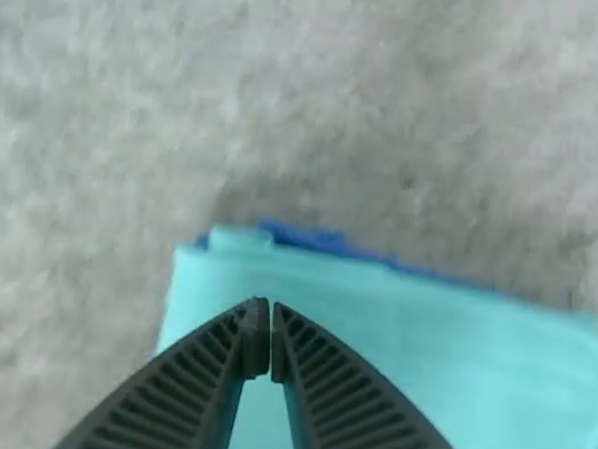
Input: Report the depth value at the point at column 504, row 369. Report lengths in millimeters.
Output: about 142mm
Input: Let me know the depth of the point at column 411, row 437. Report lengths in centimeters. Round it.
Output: about 9cm
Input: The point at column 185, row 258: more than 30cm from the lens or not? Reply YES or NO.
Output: NO
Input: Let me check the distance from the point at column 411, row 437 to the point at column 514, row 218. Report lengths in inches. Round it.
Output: about 5in
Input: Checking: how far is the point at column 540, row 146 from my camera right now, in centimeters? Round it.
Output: about 19cm
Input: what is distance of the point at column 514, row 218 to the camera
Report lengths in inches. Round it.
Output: about 8in
